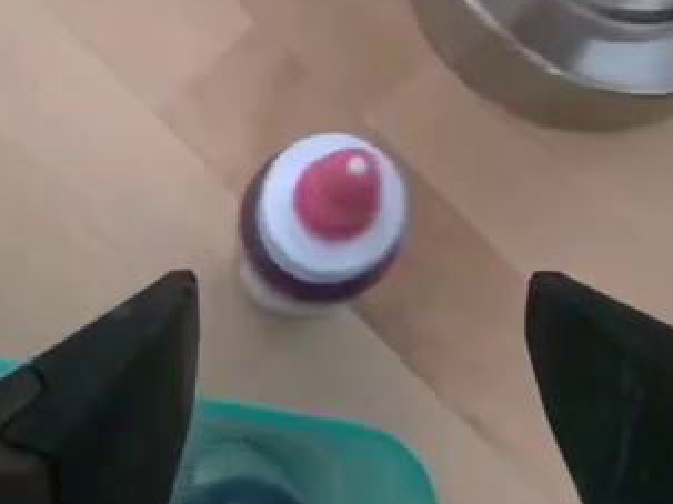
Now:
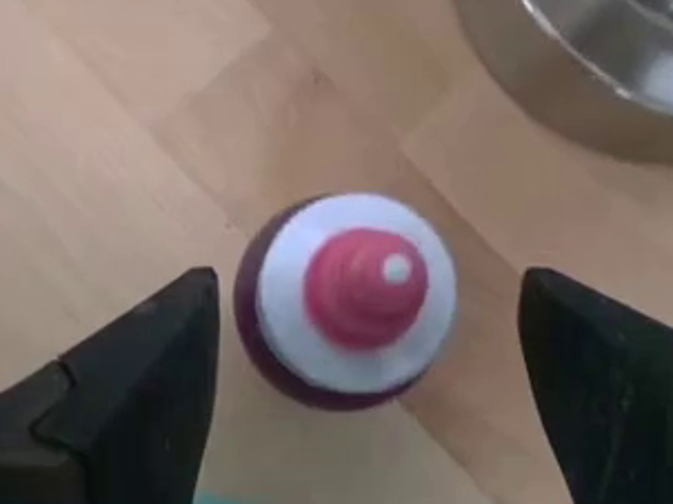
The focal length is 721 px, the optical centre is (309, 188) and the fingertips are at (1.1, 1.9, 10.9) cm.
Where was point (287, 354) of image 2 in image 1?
[284, 252]
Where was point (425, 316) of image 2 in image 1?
[387, 222]
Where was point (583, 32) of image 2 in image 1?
[518, 20]
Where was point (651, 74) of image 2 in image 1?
[576, 54]
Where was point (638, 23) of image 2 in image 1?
[563, 12]
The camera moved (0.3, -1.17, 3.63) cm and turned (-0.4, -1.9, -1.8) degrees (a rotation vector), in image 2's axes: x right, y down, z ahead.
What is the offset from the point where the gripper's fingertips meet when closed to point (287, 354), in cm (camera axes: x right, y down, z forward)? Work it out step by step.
In image 1: (284, 252)
Lens distortion: small
Without the rotation = (284, 252) rotated by (0.4, 1.9, 1.8) degrees = (306, 246)
Parallax in y = 246 - 354 = -108 px
Pixels from centre = 246 - 188 = 58 px
Depth = (focal length * move down - pixels from centre * move ahead) / parallax = (721 * (-1.17) - 58 * 3.63) / (-108) = (-843.57 - 210.54) / (-108) = -1054.11 / (-108) = 9.8 cm
Right of the camera = (x - centre x) * depth / focal length = (287 - 309) * 9.8 / 721 = -0.3 cm
Down from the camera = (y - centre y) * depth / focal length = (354 - 188) * 9.8 / 721 = 2.3 cm
Offset = (right, down, depth) - fingertips = (-0.3, 2.3, 9.8) - (1.1, 1.9, 10.9) = (-1.4, 0.4, -1.1) cm
Between the fingers? yes
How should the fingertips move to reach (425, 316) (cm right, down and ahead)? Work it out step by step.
In image 1: (387, 222)
Lens distortion: small
Without the rotation = (387, 222) rotated by (0.4, 1.9, 1.8) degrees = (410, 220)
Parallax in y = 220 - 316 = -96 px
Pixels from centre = 220 - 188 = 32 px
Depth = (focal length * move down - pixels from centre * move ahead) / parallax = (721 * (-1.17) - 32 * 3.63) / (-96) = (-843.57 - 116.16) / (-96) = -959.73 / (-96) = 10.0 cm
Right of the camera = (x - centre x) * depth / focal length = (425 - 309) * 10.0 / 721 = 1.6 cm
Down from the camera = (y - centre y) * depth / focal length = (316 - 188) * 10.0 / 721 = 1.8 cm
Offset = (right, down, depth) - fingertips = (1.6, 1.8, 10.0) - (1.1, 1.9, 10.9) = (0.5, -0.1, -0.9) cm
Between the fingers? yes
